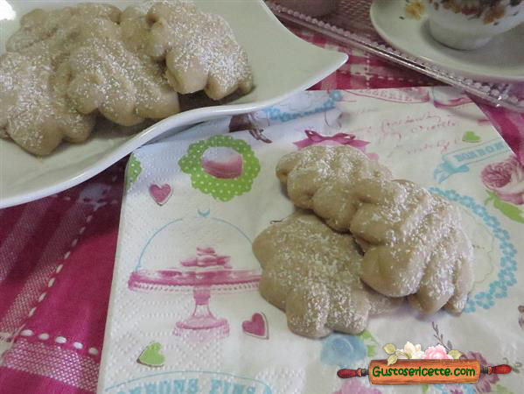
- Can the hand, opened 14 centimeters, get around the stack of cookies at (x=359, y=245)? Answer yes or no.
- Yes
- In this picture, how far from the camera is the stack of cookies at (x=359, y=245)?
- 29.9 centimeters from the camera.
